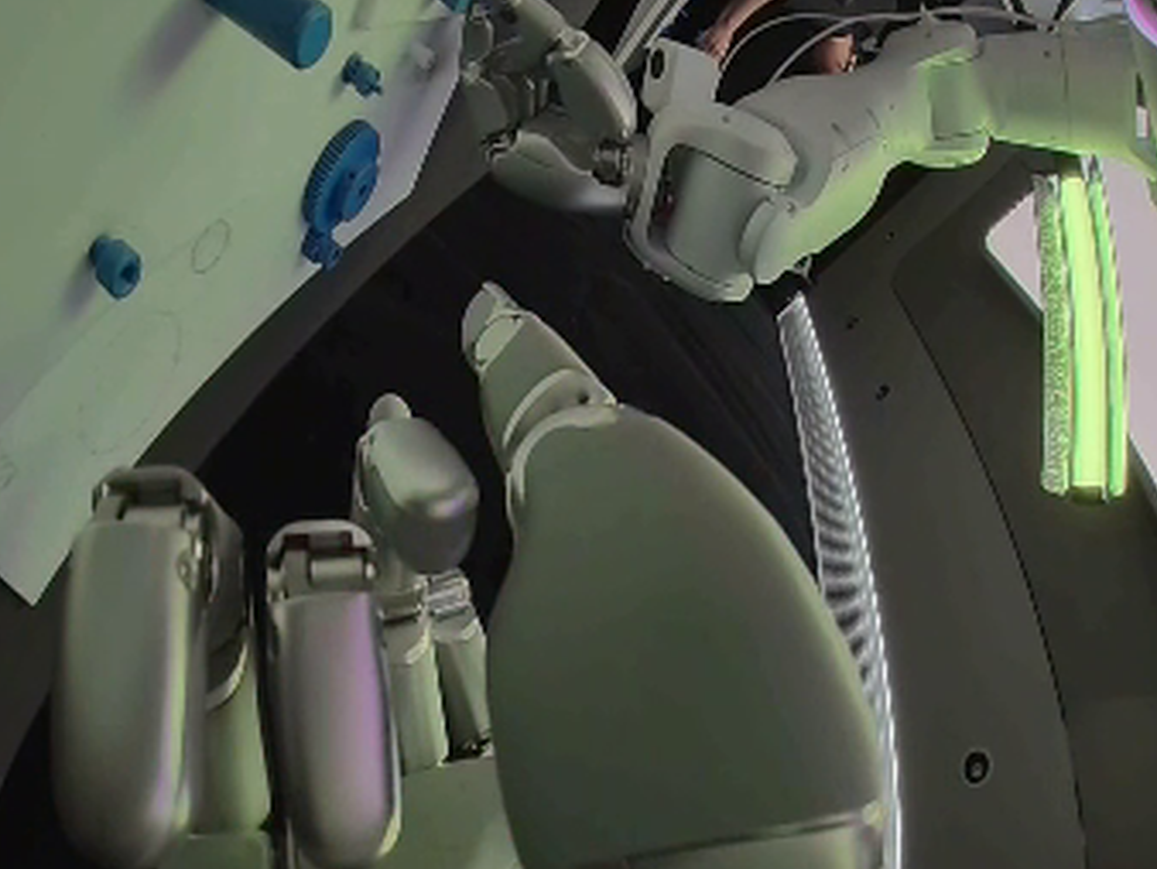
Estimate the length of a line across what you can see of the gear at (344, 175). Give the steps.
Real size ≈ 5.4 cm
Edges: (319, 226), (368, 128)
Apparent size = √((368 - 319)² + (226 - 128)²) = 110 px
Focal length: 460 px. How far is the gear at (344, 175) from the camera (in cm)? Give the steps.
Depth = focal length · real size / apparent size = 460 · 5.4 / 110 = 22.6 cm
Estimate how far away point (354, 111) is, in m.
0.219
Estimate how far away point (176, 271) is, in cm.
15.8
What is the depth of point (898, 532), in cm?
137.0
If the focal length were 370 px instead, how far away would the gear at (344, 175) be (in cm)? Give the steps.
Depth = focal length · real size / apparent size = 370 · 5.4 / 110 = 18.2 cm
